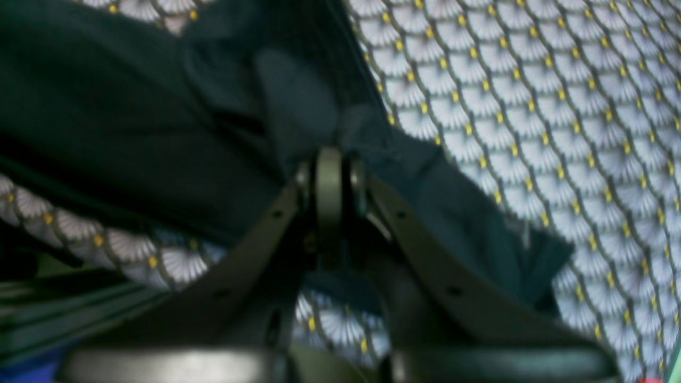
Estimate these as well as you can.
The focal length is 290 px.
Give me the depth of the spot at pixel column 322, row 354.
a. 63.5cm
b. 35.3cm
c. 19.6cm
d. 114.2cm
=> c. 19.6cm
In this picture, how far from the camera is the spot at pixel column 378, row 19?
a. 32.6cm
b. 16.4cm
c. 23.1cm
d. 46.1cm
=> c. 23.1cm
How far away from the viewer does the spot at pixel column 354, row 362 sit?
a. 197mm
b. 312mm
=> a. 197mm
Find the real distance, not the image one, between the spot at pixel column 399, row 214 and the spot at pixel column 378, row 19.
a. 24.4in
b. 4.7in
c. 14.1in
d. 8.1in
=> d. 8.1in
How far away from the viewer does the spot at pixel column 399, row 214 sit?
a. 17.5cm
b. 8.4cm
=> b. 8.4cm
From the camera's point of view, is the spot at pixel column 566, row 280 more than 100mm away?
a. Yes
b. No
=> a. Yes
